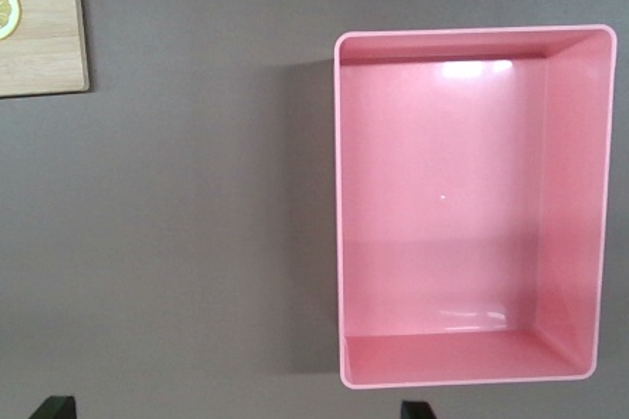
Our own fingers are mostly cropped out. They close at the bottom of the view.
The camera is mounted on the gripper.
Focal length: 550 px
Q: Still short of the bin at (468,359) after the jaws advance 20 cm straight ahead?
A) No
B) Yes
A: B)
Q: Relative to where the hand is now, is the bin left or right?
A) right
B) left
A: A)
